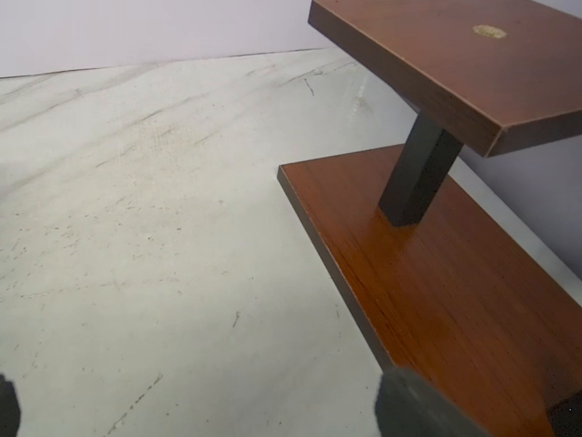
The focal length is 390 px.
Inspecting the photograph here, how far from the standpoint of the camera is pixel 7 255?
0.267 metres

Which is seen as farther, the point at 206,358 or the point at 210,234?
the point at 210,234

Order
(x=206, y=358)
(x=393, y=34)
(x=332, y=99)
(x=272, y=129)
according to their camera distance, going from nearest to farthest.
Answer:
(x=393, y=34), (x=206, y=358), (x=272, y=129), (x=332, y=99)

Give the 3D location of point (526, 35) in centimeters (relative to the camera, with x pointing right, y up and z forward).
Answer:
(13.0, 9.9, 25.1)

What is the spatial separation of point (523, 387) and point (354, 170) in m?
0.187

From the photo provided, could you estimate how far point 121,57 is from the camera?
455 mm

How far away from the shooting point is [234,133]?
1.364 feet

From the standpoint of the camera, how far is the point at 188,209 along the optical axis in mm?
336

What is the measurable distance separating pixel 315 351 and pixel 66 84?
0.400 m

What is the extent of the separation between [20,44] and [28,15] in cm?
3.7

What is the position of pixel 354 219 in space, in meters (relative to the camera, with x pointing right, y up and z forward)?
(0.048, 0.001, 0.347)

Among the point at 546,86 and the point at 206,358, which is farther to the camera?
the point at 206,358

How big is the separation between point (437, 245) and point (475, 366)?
88mm

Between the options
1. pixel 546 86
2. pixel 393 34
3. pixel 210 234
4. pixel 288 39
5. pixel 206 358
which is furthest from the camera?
pixel 288 39

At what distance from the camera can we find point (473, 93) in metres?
0.195

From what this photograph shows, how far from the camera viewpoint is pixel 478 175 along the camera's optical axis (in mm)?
452

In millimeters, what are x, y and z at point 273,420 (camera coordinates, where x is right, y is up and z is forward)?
(-14, -111, 249)

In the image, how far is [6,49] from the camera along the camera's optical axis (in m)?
0.384

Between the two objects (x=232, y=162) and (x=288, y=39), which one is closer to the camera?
(x=232, y=162)

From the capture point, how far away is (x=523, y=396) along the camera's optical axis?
0.280 metres

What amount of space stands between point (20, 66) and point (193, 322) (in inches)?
15.14

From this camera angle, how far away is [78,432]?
0.705ft
